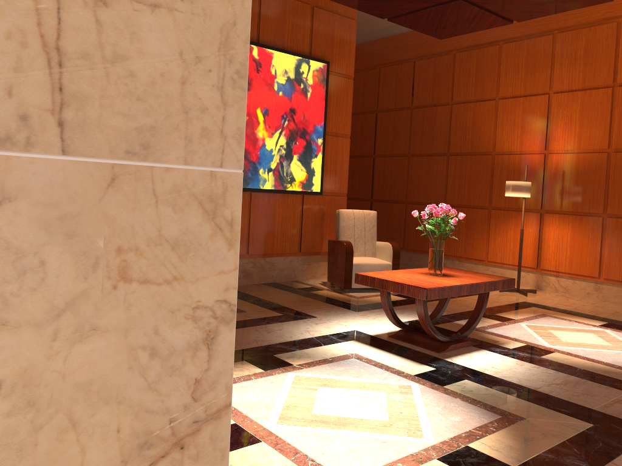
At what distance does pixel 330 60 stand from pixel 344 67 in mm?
270

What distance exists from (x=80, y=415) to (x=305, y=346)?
3.44m

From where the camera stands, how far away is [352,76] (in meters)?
7.38

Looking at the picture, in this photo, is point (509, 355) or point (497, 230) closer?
point (509, 355)

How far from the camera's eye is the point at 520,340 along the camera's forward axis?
4586 millimetres

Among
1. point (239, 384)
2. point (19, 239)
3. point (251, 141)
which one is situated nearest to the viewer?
point (19, 239)

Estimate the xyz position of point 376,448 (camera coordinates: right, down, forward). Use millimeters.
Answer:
(301, 1094, 2480)

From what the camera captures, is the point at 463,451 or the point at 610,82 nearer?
the point at 463,451

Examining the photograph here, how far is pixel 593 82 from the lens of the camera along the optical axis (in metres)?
6.80

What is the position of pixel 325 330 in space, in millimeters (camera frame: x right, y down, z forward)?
(121, 1008, 4556)

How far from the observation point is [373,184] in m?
9.76

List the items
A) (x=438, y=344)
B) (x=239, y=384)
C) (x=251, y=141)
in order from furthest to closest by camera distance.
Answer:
1. (x=251, y=141)
2. (x=438, y=344)
3. (x=239, y=384)

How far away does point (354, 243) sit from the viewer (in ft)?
22.3

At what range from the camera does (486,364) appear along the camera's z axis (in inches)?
152

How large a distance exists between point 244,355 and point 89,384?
3.16 metres

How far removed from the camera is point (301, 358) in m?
3.75

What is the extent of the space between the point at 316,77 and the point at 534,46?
10.2 feet

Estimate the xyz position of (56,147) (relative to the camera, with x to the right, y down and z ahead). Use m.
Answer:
(-0.31, -0.08, 0.66)

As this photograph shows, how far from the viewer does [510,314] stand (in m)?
5.61

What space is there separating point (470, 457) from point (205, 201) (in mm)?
2186

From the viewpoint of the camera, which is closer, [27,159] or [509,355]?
[27,159]

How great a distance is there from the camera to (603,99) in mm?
6698

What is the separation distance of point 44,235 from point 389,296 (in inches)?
149
